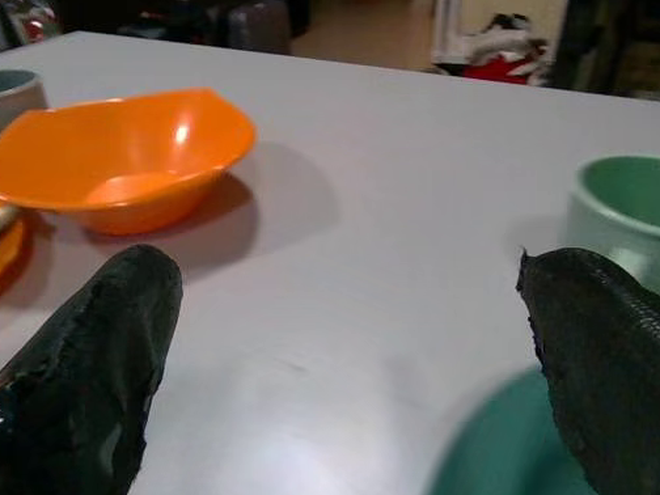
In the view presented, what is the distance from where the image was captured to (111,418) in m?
0.070

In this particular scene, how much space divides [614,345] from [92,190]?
40.8 centimetres

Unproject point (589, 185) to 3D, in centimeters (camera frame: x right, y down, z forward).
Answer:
(13.8, -3.3, 28.3)

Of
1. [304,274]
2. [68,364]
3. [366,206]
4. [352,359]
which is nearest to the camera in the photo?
[68,364]

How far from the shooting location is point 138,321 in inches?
3.18

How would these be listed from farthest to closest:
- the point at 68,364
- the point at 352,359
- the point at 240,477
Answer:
1. the point at 352,359
2. the point at 240,477
3. the point at 68,364

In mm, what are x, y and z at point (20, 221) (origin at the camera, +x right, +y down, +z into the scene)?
(-216, -18, 361)

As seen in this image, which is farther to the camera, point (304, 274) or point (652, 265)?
point (304, 274)

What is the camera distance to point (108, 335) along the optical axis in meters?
0.072

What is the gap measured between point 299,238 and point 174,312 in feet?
0.871

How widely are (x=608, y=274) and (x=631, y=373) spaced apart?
0.017 m

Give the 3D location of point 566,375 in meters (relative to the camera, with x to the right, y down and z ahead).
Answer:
(0.037, 0.020, 0.086)

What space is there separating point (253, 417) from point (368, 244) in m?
0.151

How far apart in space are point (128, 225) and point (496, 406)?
0.816 feet

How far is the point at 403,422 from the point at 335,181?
22.9 cm

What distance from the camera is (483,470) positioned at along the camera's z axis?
0.644 feet

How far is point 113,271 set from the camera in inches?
3.24

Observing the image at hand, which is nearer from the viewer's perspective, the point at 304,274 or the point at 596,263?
the point at 596,263

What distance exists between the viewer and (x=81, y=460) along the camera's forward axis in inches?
2.51

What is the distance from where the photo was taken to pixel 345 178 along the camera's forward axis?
432mm

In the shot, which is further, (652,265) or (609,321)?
(652,265)

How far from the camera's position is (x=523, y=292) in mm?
103

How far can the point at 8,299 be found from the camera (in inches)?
12.59
